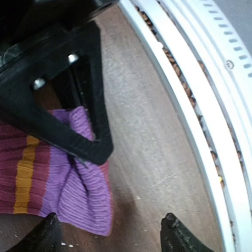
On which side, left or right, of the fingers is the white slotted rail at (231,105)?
right

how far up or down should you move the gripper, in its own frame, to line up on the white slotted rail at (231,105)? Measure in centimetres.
up: 5.2 cm

